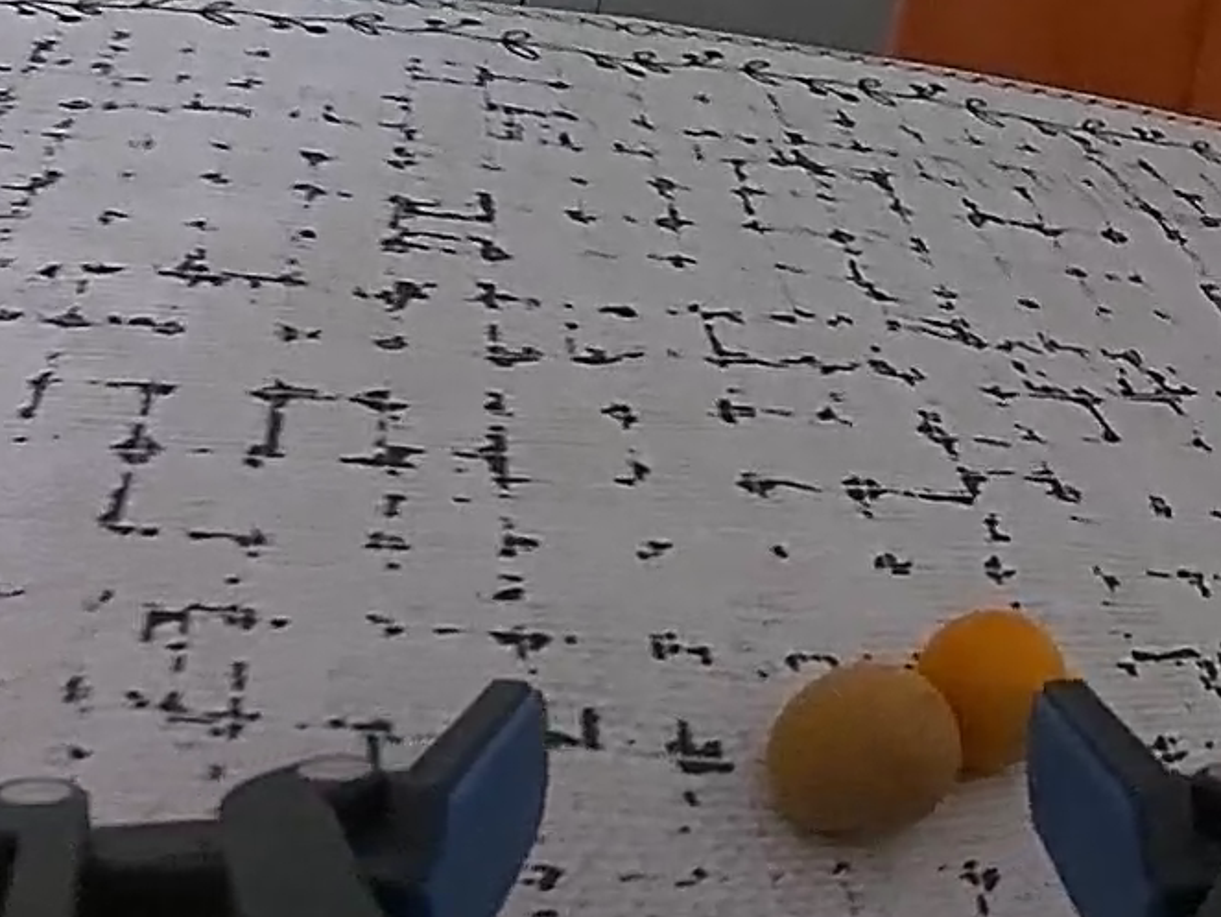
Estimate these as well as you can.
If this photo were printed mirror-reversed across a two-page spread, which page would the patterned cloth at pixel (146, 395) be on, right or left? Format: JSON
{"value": "right"}
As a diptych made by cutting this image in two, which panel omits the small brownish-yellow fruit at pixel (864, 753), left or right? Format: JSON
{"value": "left"}
